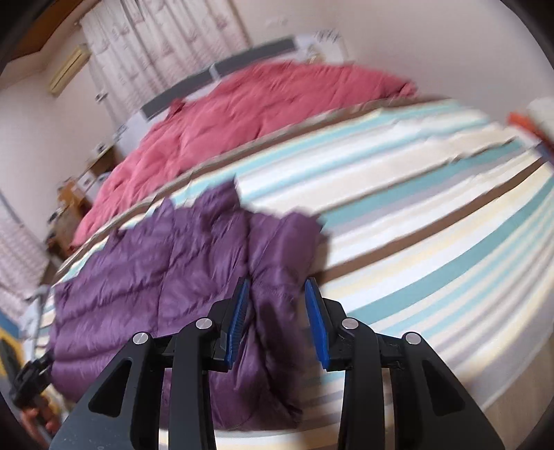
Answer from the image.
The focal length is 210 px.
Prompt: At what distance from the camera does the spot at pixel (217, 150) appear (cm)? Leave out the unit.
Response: 56.6

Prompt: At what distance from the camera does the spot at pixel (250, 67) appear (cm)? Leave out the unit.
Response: 158.4

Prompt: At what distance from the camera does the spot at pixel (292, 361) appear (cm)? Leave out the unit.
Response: 12.5

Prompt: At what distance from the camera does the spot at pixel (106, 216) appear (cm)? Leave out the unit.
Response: 61.0

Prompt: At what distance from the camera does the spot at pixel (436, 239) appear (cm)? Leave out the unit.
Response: 16.6

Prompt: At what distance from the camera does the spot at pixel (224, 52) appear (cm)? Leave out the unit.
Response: 156.4

